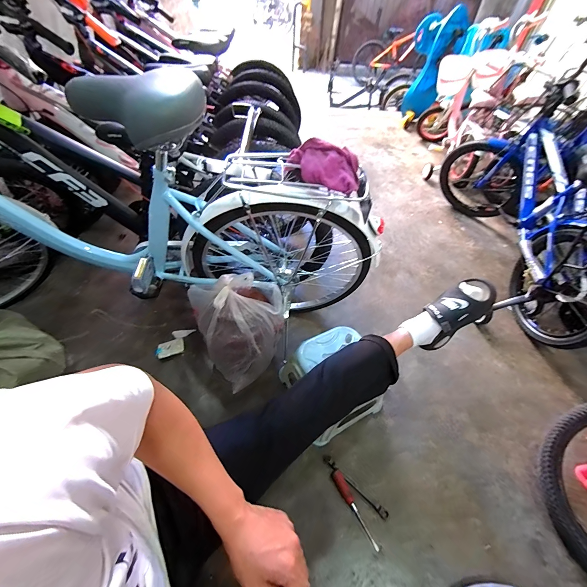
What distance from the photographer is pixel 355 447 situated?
0.866 metres

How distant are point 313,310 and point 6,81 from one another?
1.207 metres

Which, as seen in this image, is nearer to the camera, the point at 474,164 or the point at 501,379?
the point at 501,379

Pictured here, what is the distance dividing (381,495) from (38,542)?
35.21 inches

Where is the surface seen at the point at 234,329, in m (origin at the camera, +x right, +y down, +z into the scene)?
(-0.161, 0.100, 0.764)

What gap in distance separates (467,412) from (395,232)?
0.945 metres

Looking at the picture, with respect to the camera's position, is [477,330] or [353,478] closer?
[353,478]

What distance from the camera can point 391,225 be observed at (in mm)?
1570

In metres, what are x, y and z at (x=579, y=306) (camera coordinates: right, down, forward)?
(1.116, 0.049, 1.088)

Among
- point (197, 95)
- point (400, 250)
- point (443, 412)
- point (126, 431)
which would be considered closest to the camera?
point (126, 431)

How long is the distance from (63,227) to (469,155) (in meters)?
2.288

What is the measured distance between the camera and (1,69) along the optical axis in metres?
0.800

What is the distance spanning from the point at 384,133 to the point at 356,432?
8.055 ft

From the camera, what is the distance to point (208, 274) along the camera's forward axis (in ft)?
3.045

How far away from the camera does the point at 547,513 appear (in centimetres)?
77.7

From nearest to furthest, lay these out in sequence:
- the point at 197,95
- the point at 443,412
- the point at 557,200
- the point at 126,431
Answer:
the point at 126,431, the point at 197,95, the point at 443,412, the point at 557,200

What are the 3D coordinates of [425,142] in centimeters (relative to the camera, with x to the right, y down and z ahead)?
(108.9, -125.1, 231.1)

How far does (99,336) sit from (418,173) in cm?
210.4

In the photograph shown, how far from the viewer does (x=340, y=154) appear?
2.108 feet

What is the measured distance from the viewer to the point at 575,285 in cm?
100.5

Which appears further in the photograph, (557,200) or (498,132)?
(498,132)

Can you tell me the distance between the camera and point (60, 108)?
920 mm

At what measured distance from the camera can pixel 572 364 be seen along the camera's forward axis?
1153 mm
